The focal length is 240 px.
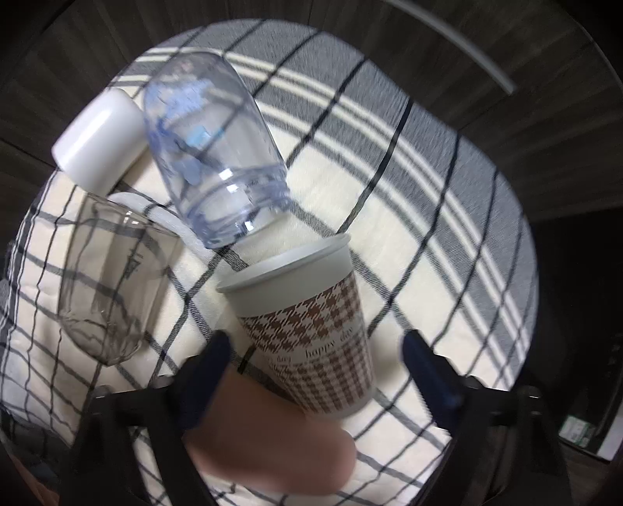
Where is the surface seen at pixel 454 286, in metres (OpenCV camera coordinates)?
(0.119, 0.016, 0.179)

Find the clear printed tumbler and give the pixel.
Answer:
(210, 156)

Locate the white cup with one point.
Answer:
(99, 142)

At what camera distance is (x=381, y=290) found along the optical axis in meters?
0.17

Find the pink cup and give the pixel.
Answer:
(273, 448)

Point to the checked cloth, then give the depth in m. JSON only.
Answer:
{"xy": [428, 218], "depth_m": 0.176}

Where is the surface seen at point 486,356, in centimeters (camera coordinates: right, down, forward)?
(17.5, 9.1, 18.6)

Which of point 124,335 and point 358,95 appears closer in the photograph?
point 124,335

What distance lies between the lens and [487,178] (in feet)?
0.62

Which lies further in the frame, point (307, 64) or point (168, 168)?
point (307, 64)

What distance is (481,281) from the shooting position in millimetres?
184

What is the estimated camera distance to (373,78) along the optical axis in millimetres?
174

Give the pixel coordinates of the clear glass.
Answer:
[109,284]

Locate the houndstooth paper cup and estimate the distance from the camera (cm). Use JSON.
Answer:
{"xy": [312, 331], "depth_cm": 9.9}

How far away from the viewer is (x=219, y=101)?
0.298 feet

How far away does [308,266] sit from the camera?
9.4cm

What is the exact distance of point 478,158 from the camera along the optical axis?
0.19m

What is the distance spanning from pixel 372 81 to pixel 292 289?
0.21m

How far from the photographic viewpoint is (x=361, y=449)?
0.17 meters

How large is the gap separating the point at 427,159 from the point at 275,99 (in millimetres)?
139

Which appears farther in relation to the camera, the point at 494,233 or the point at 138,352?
the point at 494,233

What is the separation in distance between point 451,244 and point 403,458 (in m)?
0.21

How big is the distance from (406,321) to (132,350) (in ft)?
0.65
